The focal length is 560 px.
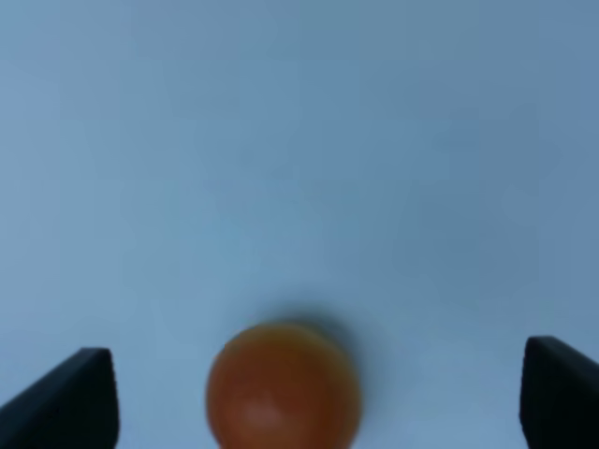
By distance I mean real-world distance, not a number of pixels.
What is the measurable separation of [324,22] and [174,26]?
7.3 cm

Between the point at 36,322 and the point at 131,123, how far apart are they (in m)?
0.11

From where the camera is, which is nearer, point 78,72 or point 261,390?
point 261,390

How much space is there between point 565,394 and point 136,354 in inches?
8.78

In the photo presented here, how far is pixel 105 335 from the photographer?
0.28 metres

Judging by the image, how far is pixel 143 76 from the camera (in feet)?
0.91

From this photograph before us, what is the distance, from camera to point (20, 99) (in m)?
0.29

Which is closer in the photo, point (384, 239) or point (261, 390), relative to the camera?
point (261, 390)

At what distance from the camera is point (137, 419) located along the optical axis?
0.924 ft

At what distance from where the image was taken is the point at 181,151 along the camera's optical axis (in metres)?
0.28

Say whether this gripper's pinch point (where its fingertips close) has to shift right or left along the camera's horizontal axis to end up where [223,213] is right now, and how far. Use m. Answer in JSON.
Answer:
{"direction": "left", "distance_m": 0.041}

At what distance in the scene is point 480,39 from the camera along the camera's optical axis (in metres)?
0.25

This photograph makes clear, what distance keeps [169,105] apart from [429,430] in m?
0.20

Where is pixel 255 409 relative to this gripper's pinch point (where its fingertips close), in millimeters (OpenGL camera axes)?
(-21, -35, -86)

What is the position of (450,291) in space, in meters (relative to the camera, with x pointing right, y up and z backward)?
(0.069, -0.028, -0.257)

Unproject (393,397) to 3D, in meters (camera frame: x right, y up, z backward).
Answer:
(0.044, -0.077, -0.262)

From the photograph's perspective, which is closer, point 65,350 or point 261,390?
point 261,390

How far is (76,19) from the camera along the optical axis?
282mm

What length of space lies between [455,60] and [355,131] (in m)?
0.05

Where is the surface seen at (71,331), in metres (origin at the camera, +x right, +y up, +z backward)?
(-0.114, -0.051, -0.286)

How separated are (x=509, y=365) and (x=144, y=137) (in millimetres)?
201

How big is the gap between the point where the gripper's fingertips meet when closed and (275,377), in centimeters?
9.4

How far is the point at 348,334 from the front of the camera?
26.4 centimetres

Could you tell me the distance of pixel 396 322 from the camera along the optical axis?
0.856ft

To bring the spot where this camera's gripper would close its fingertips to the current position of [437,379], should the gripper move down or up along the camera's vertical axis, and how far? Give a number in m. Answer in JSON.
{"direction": "down", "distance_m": 0.038}
